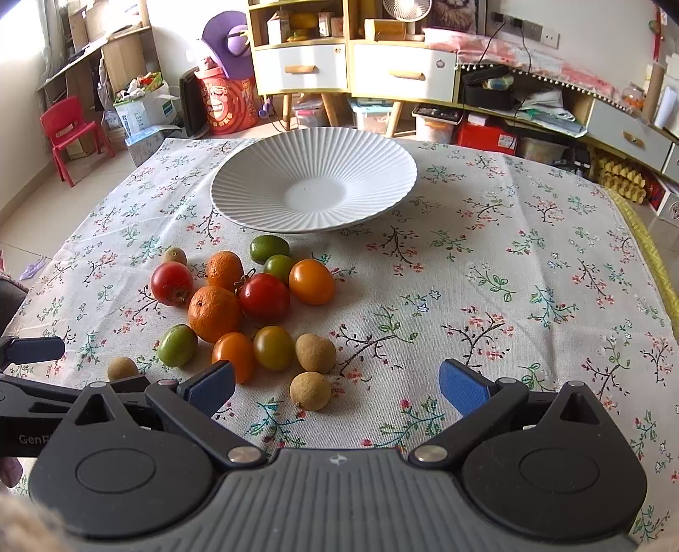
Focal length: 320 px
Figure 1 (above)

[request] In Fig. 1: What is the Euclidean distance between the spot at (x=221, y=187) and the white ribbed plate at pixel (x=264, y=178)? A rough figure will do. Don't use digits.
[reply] Five centimetres
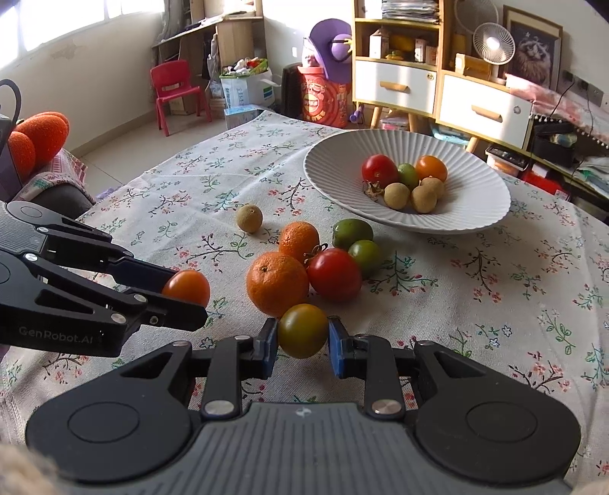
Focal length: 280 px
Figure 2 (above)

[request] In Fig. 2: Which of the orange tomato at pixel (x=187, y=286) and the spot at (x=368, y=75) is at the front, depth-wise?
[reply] The orange tomato at pixel (x=187, y=286)
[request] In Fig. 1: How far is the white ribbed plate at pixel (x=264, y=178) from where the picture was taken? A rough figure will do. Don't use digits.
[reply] Thirty-three centimetres
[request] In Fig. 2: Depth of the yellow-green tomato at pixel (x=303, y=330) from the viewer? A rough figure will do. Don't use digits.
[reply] Fourteen centimetres
